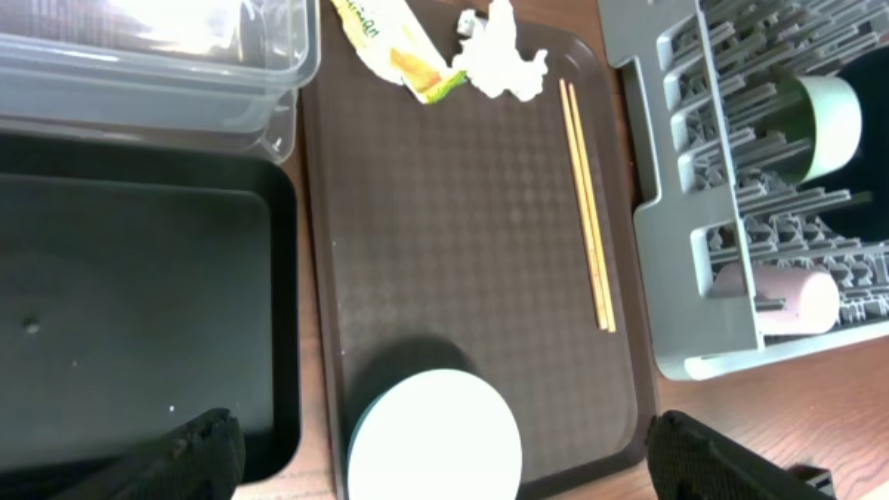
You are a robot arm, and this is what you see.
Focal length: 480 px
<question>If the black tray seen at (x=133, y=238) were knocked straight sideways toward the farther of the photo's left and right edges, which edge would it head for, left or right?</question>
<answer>right</answer>
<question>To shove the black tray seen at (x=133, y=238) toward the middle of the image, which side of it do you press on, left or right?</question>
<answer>left</answer>
